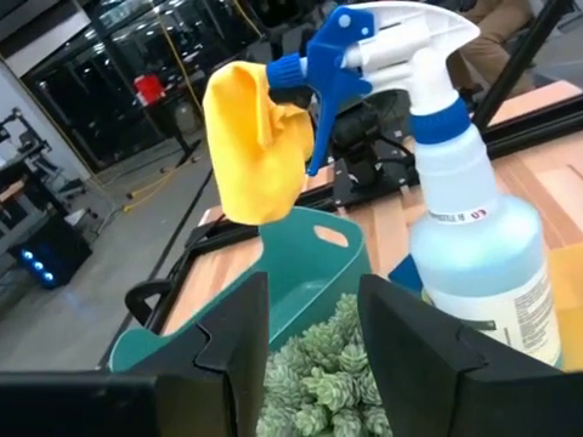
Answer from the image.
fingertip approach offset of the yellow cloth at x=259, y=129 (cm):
23.0
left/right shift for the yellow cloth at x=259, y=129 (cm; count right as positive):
-2.9
